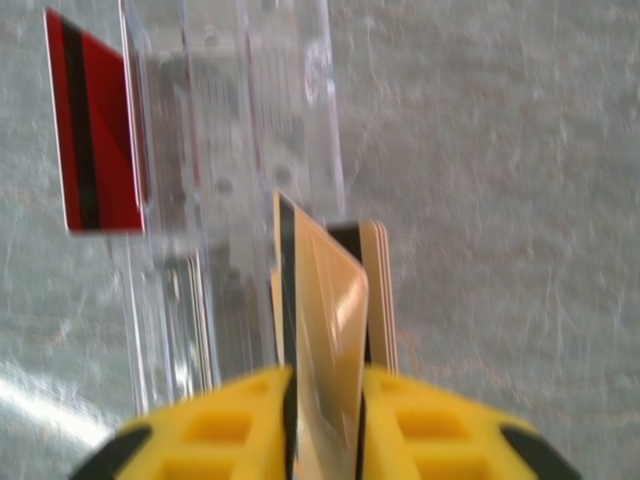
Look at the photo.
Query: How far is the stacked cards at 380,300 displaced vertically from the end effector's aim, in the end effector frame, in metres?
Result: Up by 0.008 metres
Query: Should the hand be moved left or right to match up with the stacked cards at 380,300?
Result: Right
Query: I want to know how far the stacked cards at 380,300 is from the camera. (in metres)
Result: 0.111 metres
